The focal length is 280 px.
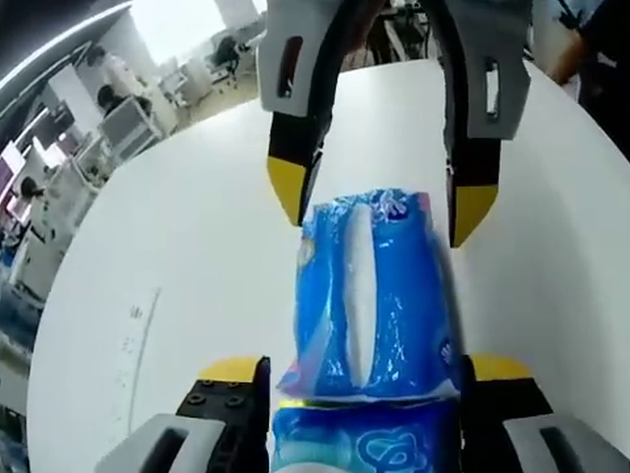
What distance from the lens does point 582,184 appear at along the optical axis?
0.168m

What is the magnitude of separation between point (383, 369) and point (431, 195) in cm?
16.7

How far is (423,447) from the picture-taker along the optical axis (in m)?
0.085

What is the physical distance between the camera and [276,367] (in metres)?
0.188

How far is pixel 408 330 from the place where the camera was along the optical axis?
0.119 metres

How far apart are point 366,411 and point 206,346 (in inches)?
6.45

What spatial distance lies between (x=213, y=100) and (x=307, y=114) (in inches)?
166.31

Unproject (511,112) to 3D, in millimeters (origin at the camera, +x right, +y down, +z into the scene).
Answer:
(73, -49, 79)

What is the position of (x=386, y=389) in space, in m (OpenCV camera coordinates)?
(0.029, 0.068, 0.107)

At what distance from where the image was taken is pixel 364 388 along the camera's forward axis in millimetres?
110

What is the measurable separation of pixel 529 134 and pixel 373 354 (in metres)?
0.290

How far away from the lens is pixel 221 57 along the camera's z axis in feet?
11.308

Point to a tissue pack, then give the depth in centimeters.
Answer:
(369, 315), 12.8 centimeters

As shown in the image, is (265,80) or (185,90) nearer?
(265,80)

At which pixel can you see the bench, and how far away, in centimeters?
(188, 263), 29.5 centimeters

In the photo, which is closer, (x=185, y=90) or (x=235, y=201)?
(x=235, y=201)

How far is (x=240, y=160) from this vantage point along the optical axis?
386 millimetres

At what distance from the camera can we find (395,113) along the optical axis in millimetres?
326

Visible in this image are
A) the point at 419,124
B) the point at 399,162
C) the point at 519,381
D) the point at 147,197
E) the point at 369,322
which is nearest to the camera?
the point at 519,381
